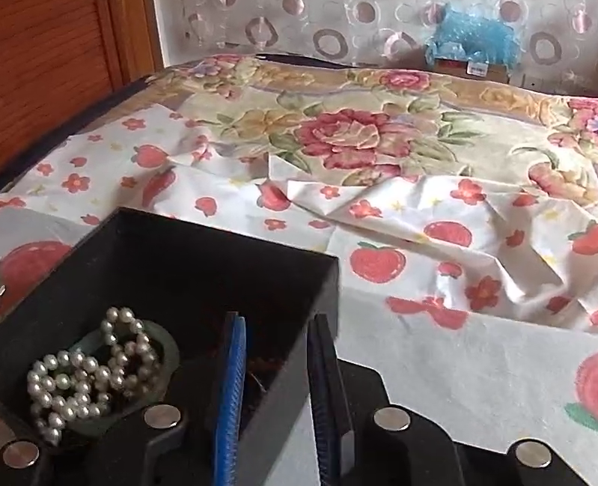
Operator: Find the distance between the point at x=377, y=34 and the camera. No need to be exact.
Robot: Close to 183 cm.
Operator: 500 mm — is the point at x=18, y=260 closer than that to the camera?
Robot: yep
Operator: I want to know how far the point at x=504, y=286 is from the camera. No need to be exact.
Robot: 57 cm or so.
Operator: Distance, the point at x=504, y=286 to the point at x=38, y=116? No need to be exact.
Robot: The distance is about 107 cm.
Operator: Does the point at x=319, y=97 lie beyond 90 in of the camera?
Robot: nope
